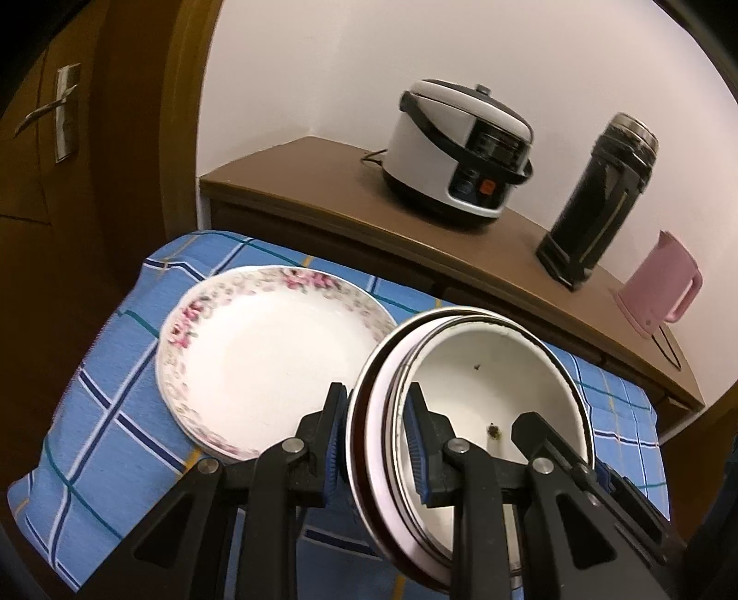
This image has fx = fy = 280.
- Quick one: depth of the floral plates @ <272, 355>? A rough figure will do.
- 8 in.
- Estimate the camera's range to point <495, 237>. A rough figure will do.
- I'd say 17 in.
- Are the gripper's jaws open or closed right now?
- Partly open
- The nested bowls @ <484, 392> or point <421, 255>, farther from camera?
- Point <421, 255> is further.
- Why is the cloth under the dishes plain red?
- The cloth isn't plain red; it's blue with a plaid pattern.
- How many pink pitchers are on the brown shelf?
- One
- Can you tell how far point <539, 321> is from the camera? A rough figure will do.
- Its depth is about 14 in.
